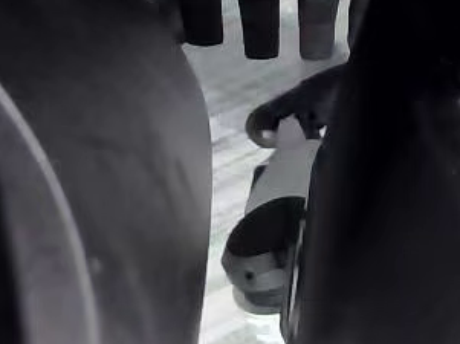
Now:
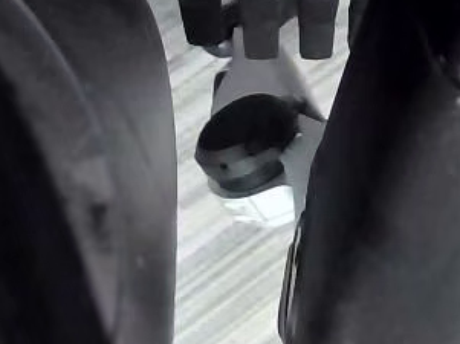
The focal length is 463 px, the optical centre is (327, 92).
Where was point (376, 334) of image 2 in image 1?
on the gripper
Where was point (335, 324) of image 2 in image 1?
on the gripper
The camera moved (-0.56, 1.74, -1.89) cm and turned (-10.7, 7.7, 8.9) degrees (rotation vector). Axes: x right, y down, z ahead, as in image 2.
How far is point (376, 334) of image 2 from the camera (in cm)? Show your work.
In image 1: it moves with the camera, so can't triangulate
Depth: about 7.4 cm
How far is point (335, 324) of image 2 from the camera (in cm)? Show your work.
In image 1: it moves with the camera, so can't triangulate
Depth: about 7.5 cm
